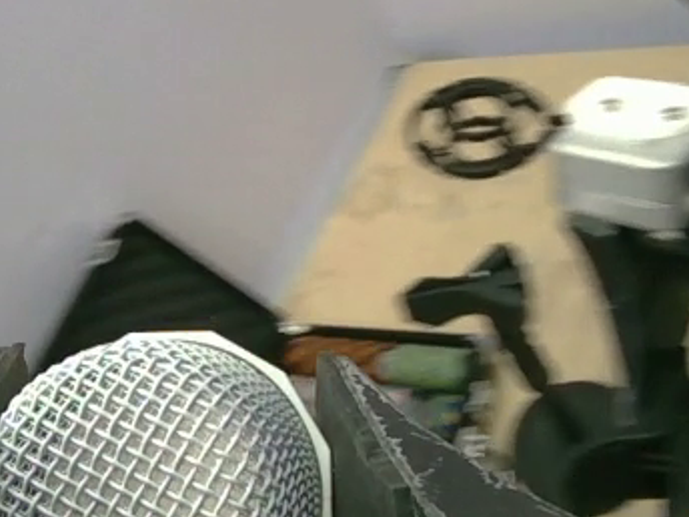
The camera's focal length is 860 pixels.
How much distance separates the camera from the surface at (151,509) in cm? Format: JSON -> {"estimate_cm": 10.4}
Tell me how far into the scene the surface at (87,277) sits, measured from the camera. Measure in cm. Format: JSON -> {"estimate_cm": 76.4}
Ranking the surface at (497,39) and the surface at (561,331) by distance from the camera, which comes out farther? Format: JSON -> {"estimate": "surface at (497,39)"}
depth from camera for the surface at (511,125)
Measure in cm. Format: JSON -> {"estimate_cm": 66.2}
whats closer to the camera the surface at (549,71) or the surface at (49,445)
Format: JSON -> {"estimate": "surface at (49,445)"}
